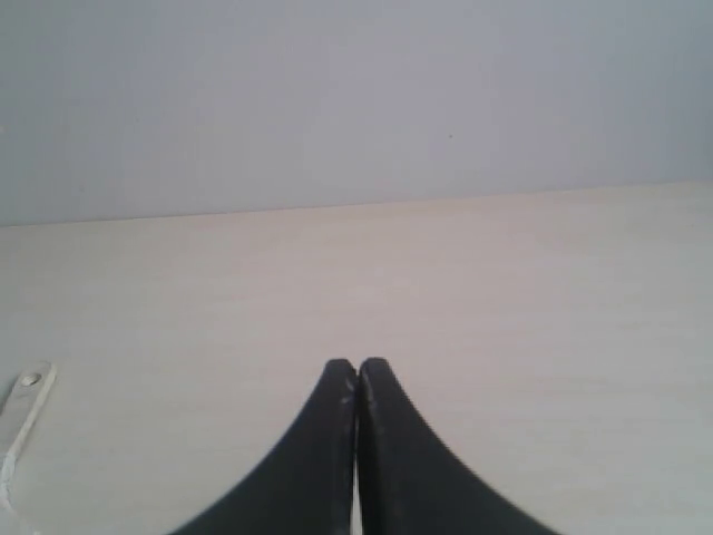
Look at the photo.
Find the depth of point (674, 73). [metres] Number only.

0.608

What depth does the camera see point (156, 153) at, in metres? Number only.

0.662

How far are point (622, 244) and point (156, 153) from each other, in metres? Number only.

0.531

